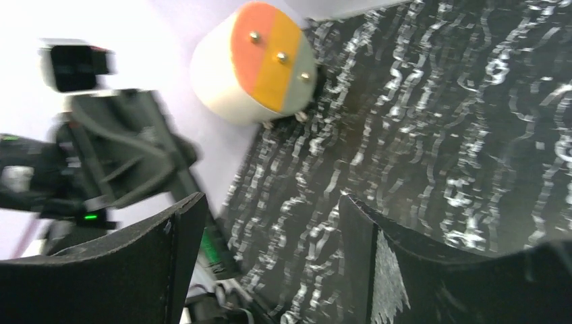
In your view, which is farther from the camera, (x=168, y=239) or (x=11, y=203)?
(x=11, y=203)

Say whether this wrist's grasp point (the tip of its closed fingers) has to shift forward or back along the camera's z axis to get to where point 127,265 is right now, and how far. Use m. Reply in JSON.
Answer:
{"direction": "back", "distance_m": 0.075}

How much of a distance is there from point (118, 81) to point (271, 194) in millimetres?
427

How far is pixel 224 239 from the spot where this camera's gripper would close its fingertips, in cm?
8.3

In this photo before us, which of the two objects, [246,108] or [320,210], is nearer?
[320,210]

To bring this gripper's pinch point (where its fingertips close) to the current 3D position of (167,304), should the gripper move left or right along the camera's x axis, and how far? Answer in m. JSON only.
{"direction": "left", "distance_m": 0.033}

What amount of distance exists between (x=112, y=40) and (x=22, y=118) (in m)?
0.234

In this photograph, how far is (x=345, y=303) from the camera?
46.9 centimetres

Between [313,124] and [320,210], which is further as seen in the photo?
[313,124]

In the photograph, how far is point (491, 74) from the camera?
0.433 m

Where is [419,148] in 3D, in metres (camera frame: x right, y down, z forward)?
(0.217, -0.027, 0.473)

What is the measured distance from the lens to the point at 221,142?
0.818 m

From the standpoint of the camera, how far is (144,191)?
0.734ft

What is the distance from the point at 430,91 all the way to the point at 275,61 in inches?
12.18

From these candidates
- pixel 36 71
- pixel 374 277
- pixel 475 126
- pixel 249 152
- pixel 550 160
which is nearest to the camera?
pixel 374 277

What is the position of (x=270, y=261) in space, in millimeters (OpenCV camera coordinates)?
(-33, 206, 622)

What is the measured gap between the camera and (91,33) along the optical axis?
23.48 inches

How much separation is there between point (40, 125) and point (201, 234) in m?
0.640

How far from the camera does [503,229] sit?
0.356 meters

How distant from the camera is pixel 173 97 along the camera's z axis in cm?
71.8

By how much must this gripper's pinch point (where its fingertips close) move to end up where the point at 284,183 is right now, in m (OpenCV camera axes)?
(0.003, 0.026, 0.532)

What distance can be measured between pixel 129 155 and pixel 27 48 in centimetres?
52.9

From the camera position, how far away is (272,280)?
59.9 centimetres

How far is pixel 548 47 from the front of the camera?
393 millimetres

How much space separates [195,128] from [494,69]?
644 millimetres

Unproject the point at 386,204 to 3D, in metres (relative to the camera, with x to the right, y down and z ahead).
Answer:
(0.164, 0.064, 0.481)

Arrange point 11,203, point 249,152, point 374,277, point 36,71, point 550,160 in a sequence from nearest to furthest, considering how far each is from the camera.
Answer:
1. point 374,277
2. point 11,203
3. point 550,160
4. point 36,71
5. point 249,152
